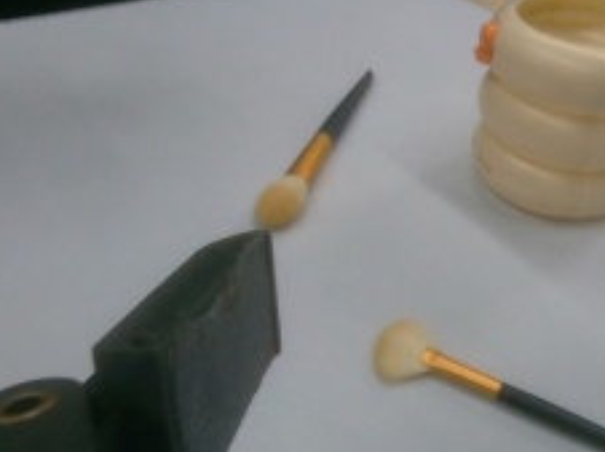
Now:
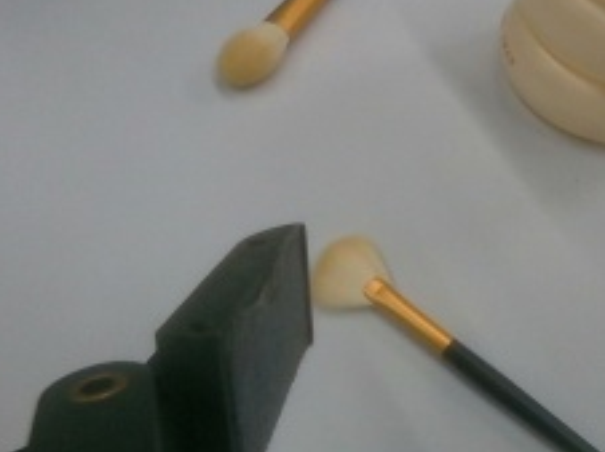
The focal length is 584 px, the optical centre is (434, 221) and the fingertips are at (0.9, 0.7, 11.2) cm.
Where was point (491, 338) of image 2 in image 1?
[532, 376]
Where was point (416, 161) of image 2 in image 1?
[432, 257]
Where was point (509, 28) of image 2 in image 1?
[481, 145]
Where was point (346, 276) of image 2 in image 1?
[403, 352]
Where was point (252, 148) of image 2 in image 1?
[298, 270]
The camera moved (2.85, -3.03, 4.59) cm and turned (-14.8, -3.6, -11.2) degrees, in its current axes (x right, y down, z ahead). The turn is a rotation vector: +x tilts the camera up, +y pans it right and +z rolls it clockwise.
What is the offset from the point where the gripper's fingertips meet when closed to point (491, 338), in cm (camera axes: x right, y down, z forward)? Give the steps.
Match in image 1: (532, 376)
Lens distortion: small
With the camera's turn undone = (532, 376) rotated by (14.8, 3.6, 11.2) degrees = (549, 242)
Parallax in y = 242 - 338 = -96 px
Pixels from centre = 242 - 221 = 21 px
Depth = (focal length * move down - pixels from centre * move ahead) / parallax = (584 * (-3.03) - 21 * 4.59) / (-96) = (-1769.52 - 96.39) / (-96) = -1865.91 / (-96) = 19.4 cm
Right of the camera = (x - centre x) * depth / focal length = (491 - 434) * 19.4 / 584 = 1.9 cm
Down from the camera = (y - centre y) * depth / focal length = (338 - 221) * 19.4 / 584 = 3.9 cm
Offset = (right, down, depth) - fingertips = (1.9, 3.9, 19.4) - (0.9, 0.7, 11.2) = (1.0, 3.2, 8.2) cm
Is that point where the fingertips would close? no
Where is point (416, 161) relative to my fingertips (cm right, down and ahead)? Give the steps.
Match in image 1: (432, 257)
Lens distortion: small
With the camera's turn undone = (432, 257) rotated by (14.8, 3.6, 11.2) degrees = (477, 108)
Parallax in x = 477 - 416 = 61 px
Pixels from centre = 477 - 434 = 43 px
Depth = (focal length * move right - pixels from centre * move ahead) / parallax = (584 * 2.85 - 43 * 4.59) / 61 = (1664.4 - 197.37) / 61 = 1467.03 / 61 = 24.0 cm
Right of the camera = (x - centre x) * depth / focal length = (416 - 434) * 24.0 / 584 = -0.7 cm
Down from the camera = (y - centre y) * depth / focal length = (161 - 221) * 24.0 / 584 = -2.5 cm
Offset = (right, down, depth) - fingertips = (-0.7, -2.5, 24.0) - (0.9, 0.7, 11.2) = (-1.6, -3.2, 12.8) cm
Is that point where the fingertips would close? no
